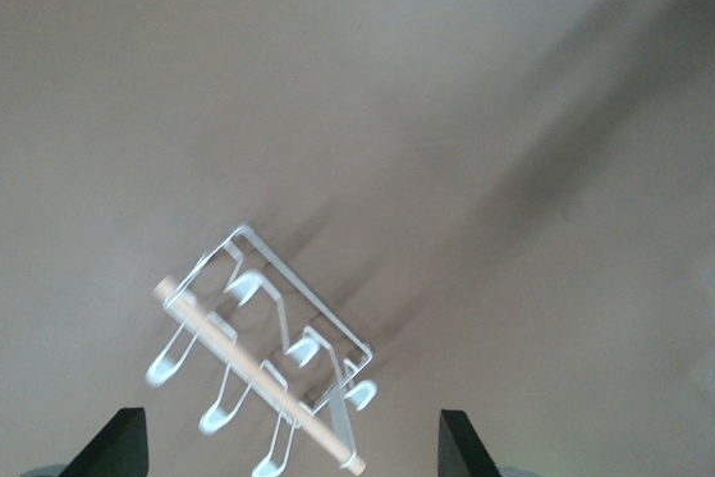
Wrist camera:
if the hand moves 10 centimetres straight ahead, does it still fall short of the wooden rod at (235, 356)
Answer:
Yes
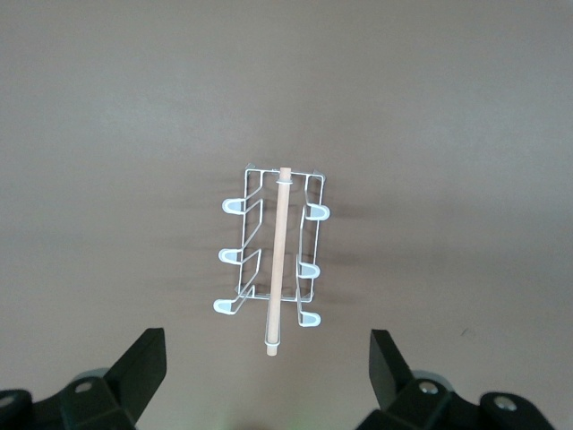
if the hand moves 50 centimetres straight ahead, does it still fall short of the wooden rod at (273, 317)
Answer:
No
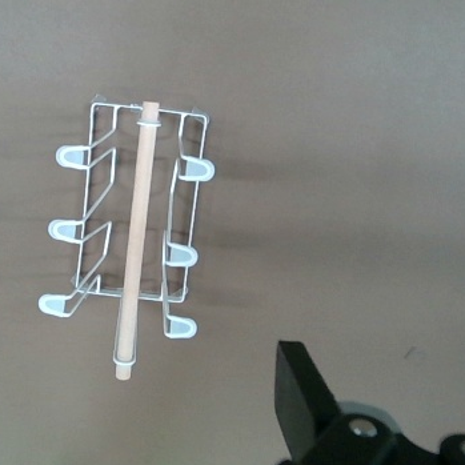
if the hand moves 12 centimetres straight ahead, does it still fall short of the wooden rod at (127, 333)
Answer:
Yes
